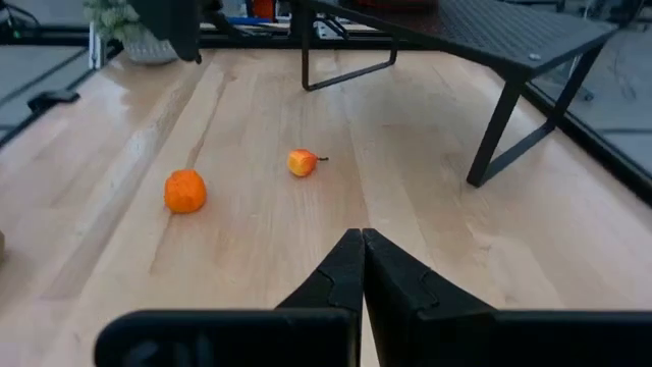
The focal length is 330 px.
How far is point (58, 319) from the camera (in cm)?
23.4
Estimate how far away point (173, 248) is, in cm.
28.5
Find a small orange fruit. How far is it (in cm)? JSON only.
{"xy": [184, 184], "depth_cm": 30.6}
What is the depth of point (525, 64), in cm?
27.1
